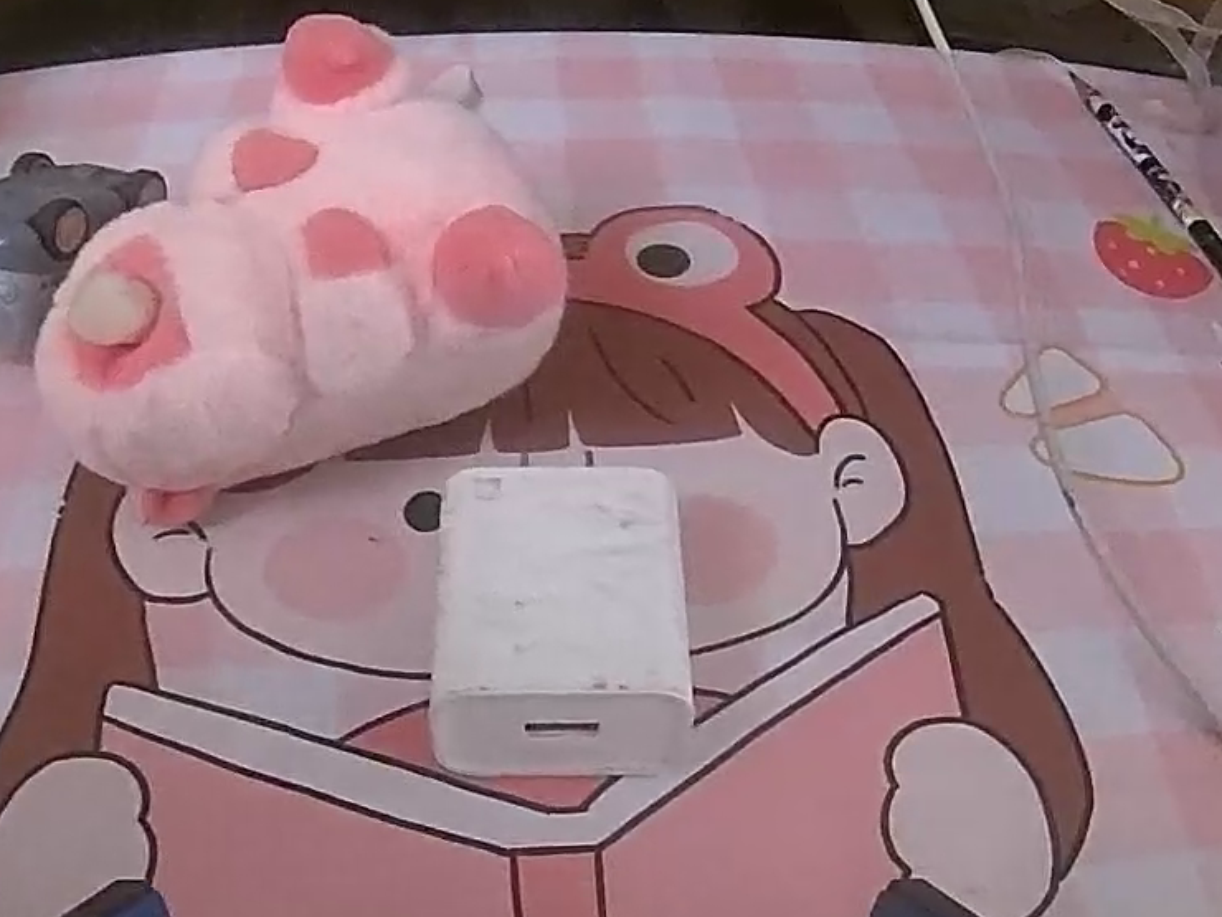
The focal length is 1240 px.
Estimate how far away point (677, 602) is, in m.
0.21
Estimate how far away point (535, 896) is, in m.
0.20
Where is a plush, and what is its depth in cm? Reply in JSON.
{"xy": [289, 313], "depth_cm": 21.8}
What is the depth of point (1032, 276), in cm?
30.5
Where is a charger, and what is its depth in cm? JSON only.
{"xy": [562, 618], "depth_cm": 20.7}
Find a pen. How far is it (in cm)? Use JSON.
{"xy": [1156, 180], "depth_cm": 33.3}
